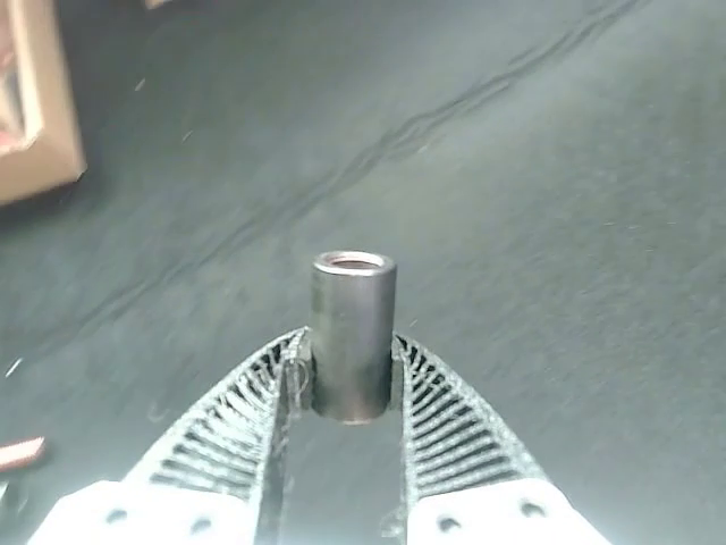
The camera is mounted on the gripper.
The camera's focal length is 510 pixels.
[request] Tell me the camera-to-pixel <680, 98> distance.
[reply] Around 29.3 centimetres.
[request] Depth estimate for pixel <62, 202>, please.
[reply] 30.6 centimetres.
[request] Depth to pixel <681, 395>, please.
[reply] Close to 24.4 centimetres.
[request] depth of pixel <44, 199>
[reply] The camera is 30.8 centimetres from pixel <44, 199>.
